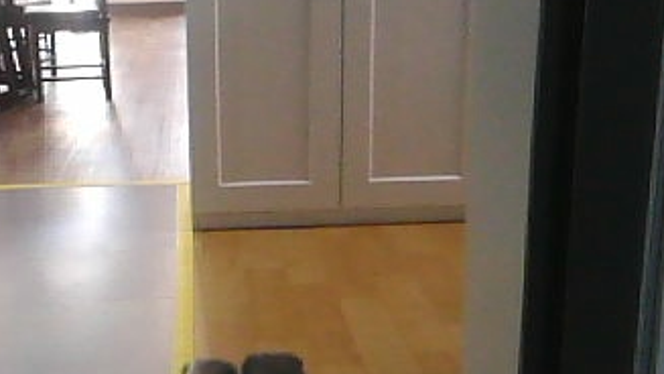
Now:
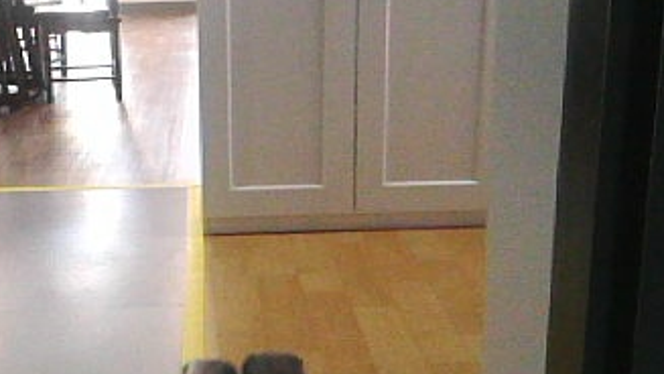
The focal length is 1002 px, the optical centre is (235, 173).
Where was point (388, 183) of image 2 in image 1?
[374, 179]
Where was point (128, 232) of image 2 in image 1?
[118, 228]
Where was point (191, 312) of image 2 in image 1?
[180, 304]
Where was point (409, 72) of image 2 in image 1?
[393, 70]
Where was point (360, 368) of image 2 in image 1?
[345, 358]
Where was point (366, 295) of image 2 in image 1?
[351, 288]
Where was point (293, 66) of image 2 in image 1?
[280, 64]
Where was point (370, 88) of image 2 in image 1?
[355, 86]
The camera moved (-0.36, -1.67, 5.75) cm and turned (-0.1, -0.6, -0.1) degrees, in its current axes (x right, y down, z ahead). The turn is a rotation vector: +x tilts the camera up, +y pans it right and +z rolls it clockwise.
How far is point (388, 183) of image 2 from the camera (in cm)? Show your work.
Same point in image 1: (374, 179)
Lens distortion: small
With the camera's turn undone = (374, 179) rotated by (0.1, 0.6, 0.1) degrees = (385, 178)
Disparity in y = 178 - 183 = -5 px, too small to triangulate
Depth: about 330.2 cm
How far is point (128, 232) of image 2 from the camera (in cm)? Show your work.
Same point in image 1: (118, 228)
Lens distortion: small
With the camera's turn undone = (118, 228) rotated by (0.1, 0.6, 0.1) degrees = (129, 226)
Disparity in y = 226 - 232 = -6 px, too small to triangulate
Depth: about 328.3 cm
